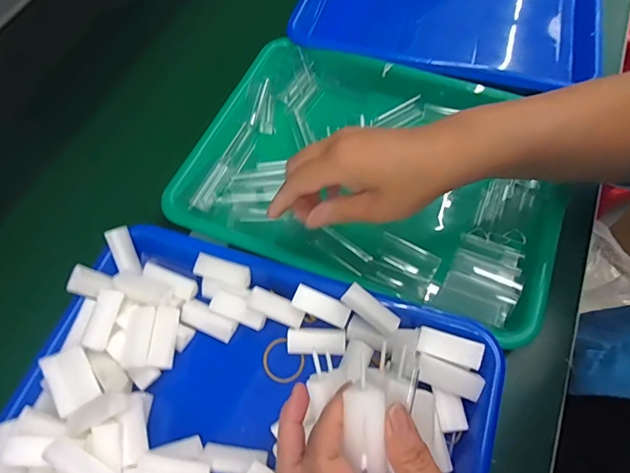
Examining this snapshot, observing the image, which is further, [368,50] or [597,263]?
[597,263]

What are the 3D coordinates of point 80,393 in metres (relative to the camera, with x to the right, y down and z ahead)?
(-0.165, 0.110, 0.305)

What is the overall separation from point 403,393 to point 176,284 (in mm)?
213

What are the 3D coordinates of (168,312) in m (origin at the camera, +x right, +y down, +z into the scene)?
(-0.115, 0.060, 0.340)

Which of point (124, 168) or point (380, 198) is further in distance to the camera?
point (124, 168)

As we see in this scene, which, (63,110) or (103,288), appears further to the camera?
(63,110)

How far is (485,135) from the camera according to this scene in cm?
27.4

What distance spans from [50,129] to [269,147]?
0.737 m

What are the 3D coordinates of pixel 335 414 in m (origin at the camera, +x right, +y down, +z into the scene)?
(0.010, 0.088, 0.213)

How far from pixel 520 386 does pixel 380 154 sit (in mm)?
227

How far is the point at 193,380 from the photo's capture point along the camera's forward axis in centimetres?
34.1

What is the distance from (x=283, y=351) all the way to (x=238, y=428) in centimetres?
6.4

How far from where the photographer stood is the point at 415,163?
0.267 meters

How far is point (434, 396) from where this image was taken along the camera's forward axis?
30.2cm

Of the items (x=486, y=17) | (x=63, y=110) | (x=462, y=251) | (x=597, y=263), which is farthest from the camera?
(x=63, y=110)

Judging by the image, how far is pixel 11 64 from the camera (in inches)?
34.66

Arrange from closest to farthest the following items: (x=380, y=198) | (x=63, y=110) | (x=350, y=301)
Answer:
(x=380, y=198)
(x=350, y=301)
(x=63, y=110)

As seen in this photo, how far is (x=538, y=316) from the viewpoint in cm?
32.2

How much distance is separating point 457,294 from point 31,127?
0.956 m

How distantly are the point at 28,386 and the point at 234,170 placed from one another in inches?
9.33

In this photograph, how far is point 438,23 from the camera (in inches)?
24.50

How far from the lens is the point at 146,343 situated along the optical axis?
1.056 feet

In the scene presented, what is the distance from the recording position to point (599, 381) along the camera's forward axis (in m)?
0.269
